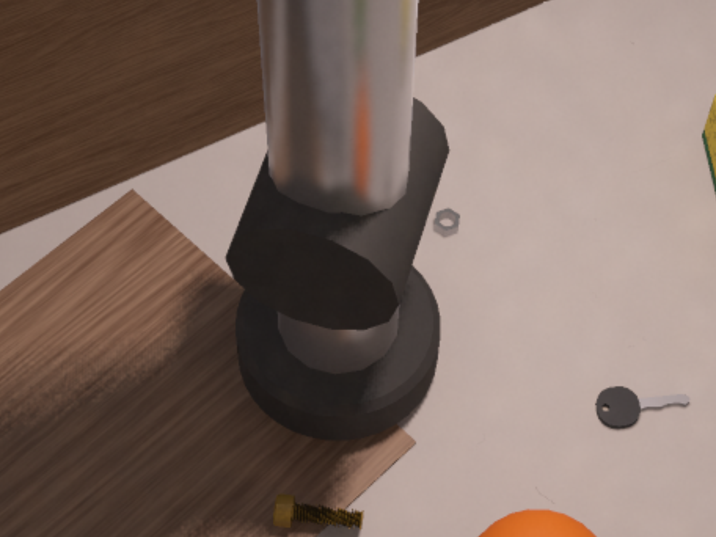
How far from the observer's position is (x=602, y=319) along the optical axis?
2.923 ft

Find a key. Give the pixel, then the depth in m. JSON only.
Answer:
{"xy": [630, 405], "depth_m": 0.861}

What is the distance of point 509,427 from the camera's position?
858mm

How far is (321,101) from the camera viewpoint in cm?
64.3

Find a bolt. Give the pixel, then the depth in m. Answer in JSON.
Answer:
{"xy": [311, 514], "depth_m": 0.818}

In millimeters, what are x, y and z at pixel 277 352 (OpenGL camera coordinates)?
(-39, -41, -836)

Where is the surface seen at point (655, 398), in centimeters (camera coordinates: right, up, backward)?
(15.1, -6.6, -86.4)

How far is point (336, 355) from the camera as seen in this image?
0.814m

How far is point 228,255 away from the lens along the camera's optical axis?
73.6 centimetres

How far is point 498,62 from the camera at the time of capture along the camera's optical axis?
3.201 ft

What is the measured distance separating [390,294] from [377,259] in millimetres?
21

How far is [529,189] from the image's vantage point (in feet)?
3.057

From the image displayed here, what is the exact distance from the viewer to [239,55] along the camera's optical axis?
1960mm
